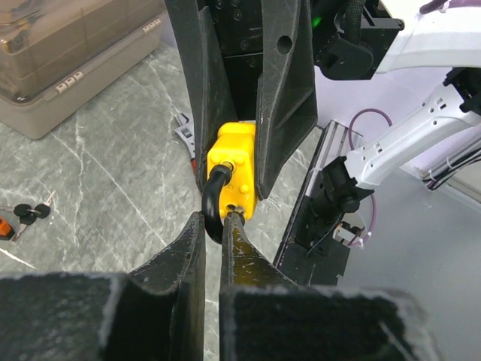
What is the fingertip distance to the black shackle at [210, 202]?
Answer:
about 0.011 metres
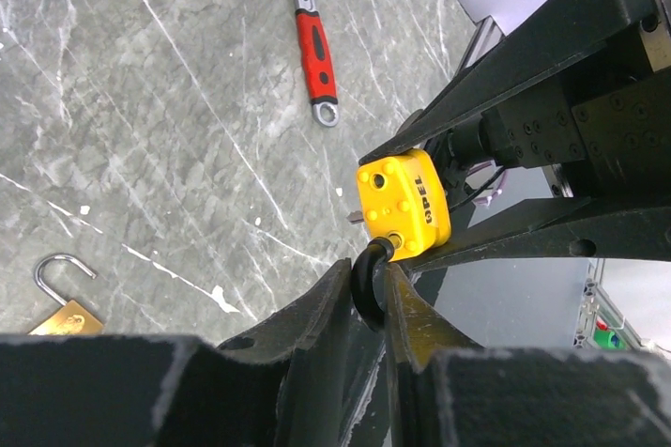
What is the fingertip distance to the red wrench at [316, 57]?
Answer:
about 0.378 metres
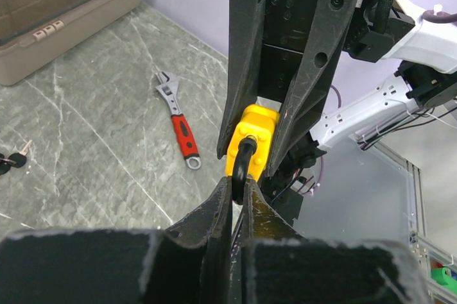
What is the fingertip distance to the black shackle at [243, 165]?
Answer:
about 0.011 metres
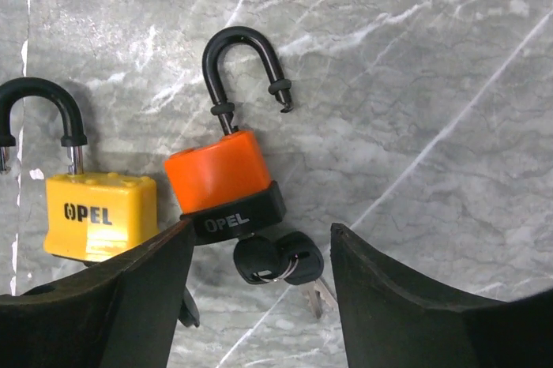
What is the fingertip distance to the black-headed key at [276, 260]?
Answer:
about 0.020 metres
